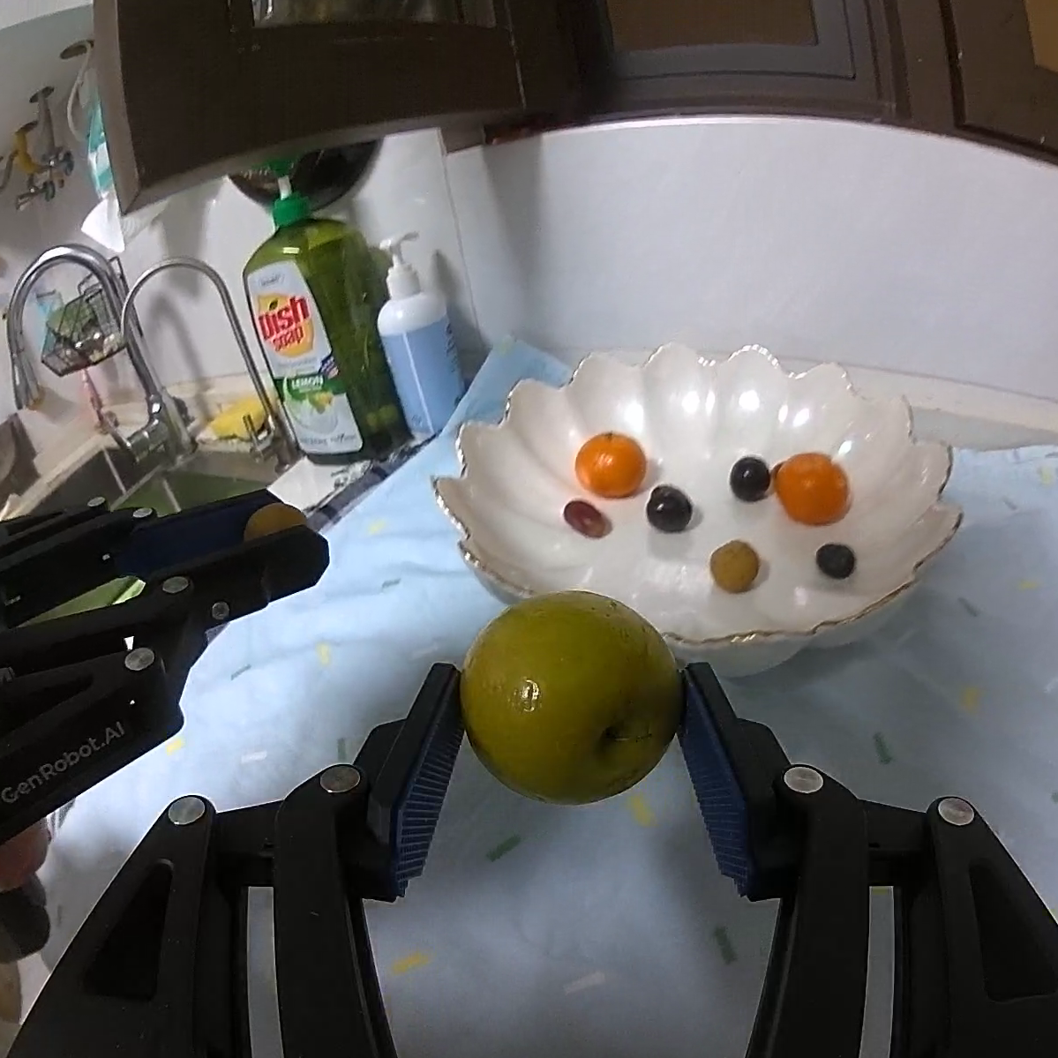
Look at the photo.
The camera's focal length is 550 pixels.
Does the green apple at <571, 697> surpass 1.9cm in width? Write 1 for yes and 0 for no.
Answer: 1
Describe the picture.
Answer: A black gripper holds a round green fruit over a light blue cloth, in front of a white scalloped bowl of small fruits, with a second gripper, a sink and soap bottles to the left.
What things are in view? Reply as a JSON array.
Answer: ["green fruit", "black grippers", "white scalloped bowl", "small oranges", "dark round fruits", "reddish grape-like fruit", "brown round fruits", "dish soap bottle", "white and blue pump bottle", "sink", "taps", "wire basket", "light blue cloth", "dark cabinets"]
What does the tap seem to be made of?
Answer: The tap seems to be made of shiny metal.
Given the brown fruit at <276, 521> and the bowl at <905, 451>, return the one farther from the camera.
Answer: The bowl.
